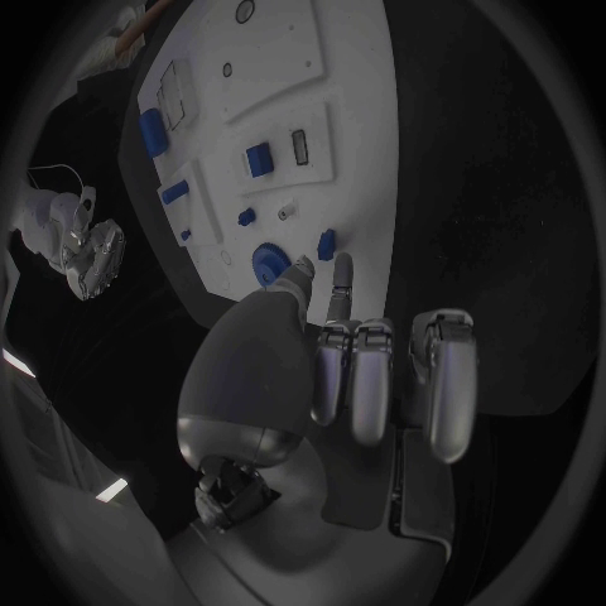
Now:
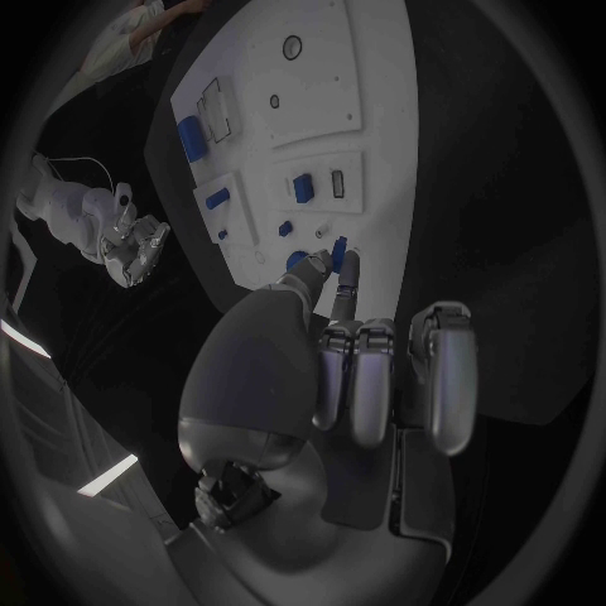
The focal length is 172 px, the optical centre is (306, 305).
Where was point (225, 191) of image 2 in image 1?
[184, 183]
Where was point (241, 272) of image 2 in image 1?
[211, 277]
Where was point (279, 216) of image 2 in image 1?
[239, 202]
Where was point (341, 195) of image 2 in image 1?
[305, 160]
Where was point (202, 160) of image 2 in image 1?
[164, 155]
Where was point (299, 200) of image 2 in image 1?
[255, 173]
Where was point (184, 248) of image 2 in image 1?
[158, 257]
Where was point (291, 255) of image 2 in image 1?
[256, 249]
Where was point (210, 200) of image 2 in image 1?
[166, 194]
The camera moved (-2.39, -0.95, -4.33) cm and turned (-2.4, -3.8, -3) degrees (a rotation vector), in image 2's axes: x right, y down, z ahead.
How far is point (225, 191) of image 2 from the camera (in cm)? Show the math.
In image 1: (184, 183)
Lens distortion: too large to triangulate
Estimated depth ≈ 22.5 cm
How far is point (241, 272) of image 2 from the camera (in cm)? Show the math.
In image 1: (211, 277)
Lens distortion: too large to triangulate
Estimated depth ≈ 37.7 cm
